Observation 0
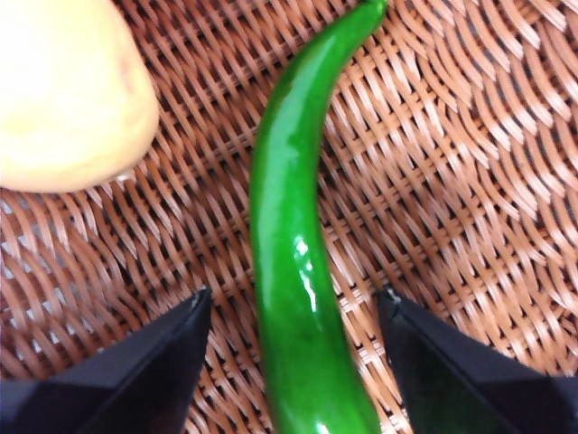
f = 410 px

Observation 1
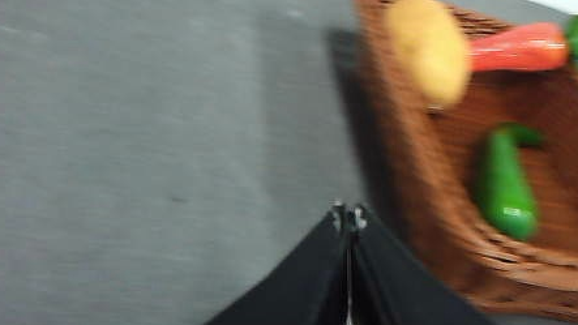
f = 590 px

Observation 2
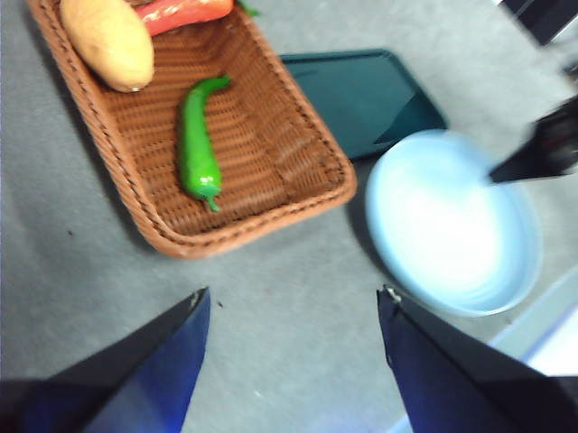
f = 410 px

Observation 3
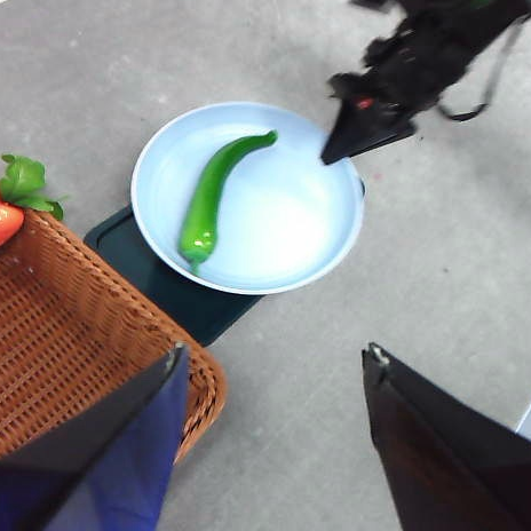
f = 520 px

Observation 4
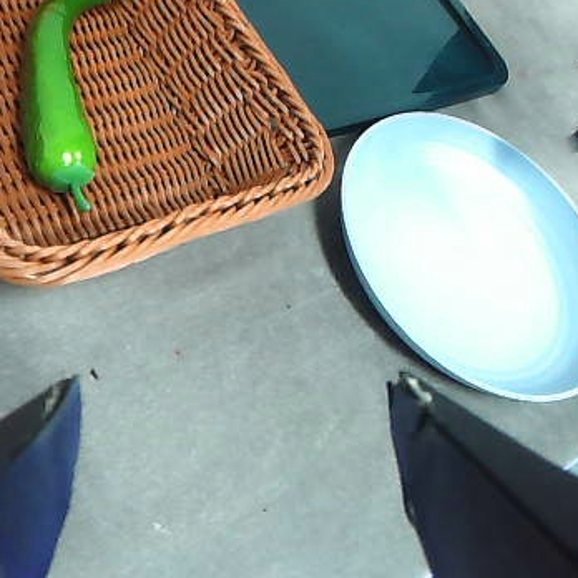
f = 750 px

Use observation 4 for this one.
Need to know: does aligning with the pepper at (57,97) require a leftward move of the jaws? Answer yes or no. yes
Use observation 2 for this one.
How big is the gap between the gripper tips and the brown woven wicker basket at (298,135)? about 0.278 meters
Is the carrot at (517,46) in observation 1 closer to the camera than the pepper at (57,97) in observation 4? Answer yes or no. no
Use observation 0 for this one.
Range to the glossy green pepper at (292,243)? about 0.125 meters
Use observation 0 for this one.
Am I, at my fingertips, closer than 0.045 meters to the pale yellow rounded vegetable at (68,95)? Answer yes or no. no
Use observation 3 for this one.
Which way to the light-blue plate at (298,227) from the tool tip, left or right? right
